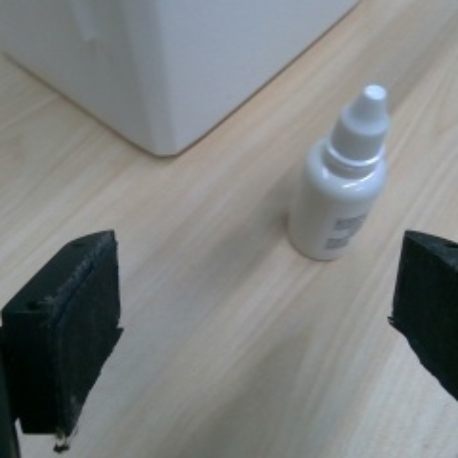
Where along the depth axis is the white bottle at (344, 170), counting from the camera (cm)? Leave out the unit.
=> 14.2
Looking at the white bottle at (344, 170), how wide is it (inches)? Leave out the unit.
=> 1.1
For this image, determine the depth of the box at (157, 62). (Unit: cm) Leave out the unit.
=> 16.1
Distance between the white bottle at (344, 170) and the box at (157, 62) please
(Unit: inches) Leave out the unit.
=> 3.3
